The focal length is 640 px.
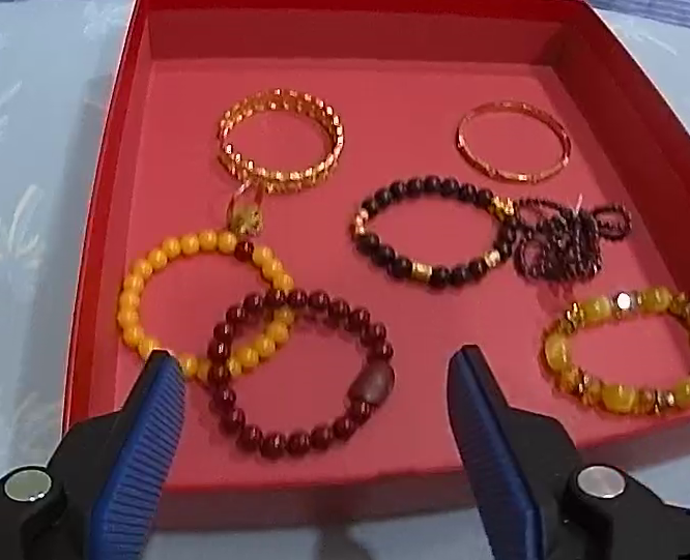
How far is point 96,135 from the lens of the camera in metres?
0.274

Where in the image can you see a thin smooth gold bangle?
[512,141]

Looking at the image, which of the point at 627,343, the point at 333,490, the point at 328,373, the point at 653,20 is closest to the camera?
the point at 333,490

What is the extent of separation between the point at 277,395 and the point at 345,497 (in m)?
0.059

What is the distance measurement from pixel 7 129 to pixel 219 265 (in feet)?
0.442

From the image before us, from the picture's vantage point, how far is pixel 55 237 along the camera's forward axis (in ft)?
0.778

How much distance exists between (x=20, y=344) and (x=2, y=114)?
13.6 cm

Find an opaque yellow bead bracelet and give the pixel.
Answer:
(196, 293)

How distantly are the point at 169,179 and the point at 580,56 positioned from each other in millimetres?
229

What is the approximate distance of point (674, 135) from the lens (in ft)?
0.834

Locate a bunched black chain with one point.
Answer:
(571, 237)

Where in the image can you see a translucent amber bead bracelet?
[629, 354]

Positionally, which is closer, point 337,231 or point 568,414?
point 568,414

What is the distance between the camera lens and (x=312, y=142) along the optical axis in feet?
0.931

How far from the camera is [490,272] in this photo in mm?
252

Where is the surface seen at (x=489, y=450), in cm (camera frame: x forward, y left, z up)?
(9.4, -2.2, -2.7)

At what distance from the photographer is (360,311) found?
0.737 ft

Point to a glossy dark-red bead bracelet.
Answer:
[302, 375]

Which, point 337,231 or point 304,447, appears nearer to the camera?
point 304,447

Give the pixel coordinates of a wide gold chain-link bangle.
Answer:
(281,141)

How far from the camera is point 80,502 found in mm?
76

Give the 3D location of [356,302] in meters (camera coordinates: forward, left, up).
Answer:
(0.237, -0.004, -0.008)

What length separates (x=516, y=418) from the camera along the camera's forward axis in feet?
0.316
